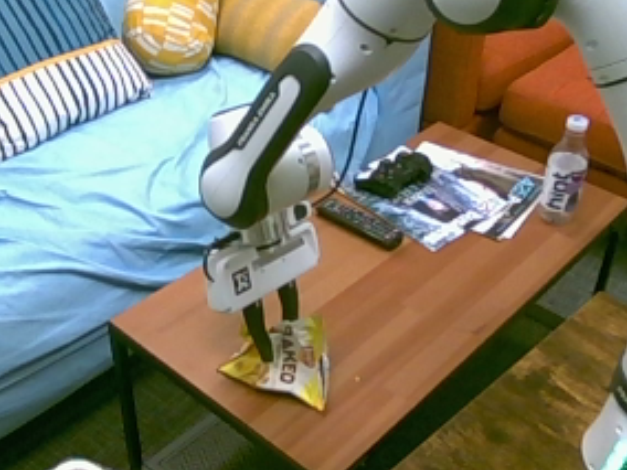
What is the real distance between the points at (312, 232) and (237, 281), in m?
0.156
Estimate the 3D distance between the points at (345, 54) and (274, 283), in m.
0.391
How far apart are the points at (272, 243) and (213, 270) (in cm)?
9.4
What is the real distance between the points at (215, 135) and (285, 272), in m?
0.220
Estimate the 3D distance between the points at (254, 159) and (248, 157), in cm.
0.9
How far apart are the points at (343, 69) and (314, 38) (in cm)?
4.6
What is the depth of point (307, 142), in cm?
107.6
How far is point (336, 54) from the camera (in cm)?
91.6
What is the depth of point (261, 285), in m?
1.178
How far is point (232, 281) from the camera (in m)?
1.138
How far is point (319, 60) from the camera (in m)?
0.914
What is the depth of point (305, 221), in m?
1.230
